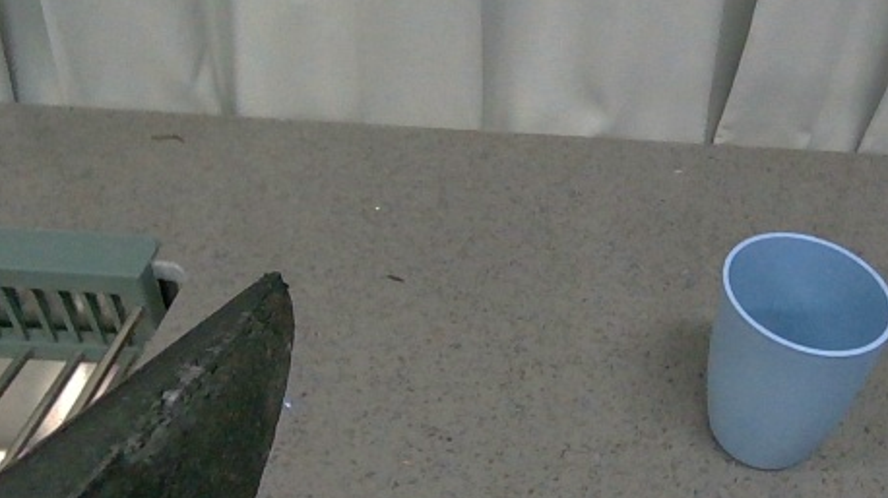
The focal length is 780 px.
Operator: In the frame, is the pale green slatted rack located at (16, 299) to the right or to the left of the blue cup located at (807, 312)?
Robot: left
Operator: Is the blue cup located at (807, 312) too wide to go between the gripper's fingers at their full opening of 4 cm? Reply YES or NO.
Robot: YES
